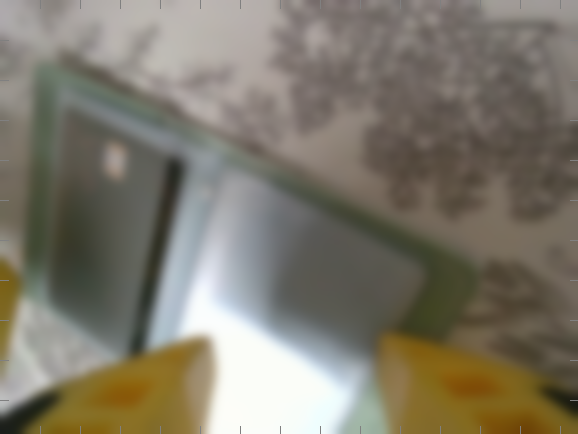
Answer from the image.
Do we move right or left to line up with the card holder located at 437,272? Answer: right
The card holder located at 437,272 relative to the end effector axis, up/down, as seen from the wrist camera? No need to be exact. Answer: 2 cm up
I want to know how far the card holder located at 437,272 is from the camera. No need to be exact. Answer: 9 cm
